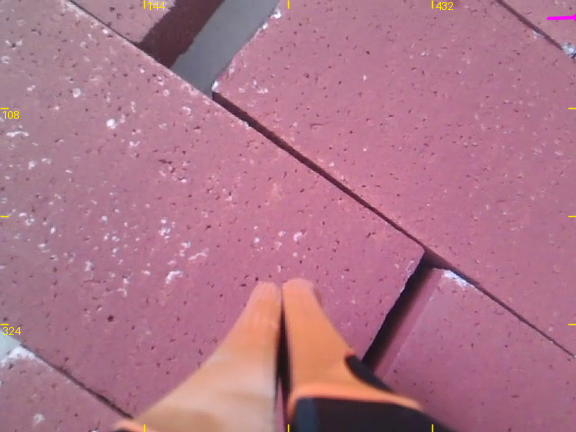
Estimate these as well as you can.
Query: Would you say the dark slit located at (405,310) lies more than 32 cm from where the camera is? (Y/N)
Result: N
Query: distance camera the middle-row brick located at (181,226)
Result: About 17.8 cm
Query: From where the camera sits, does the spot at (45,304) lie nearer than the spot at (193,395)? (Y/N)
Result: N
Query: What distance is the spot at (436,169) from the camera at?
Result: About 19.6 cm
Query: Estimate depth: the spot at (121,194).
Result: About 17.5 cm
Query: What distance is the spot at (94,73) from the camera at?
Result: About 18.0 cm
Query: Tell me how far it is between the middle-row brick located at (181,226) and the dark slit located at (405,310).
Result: About 9.9 cm
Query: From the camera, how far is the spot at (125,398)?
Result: About 16.7 cm
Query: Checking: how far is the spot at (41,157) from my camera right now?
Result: About 17.2 cm
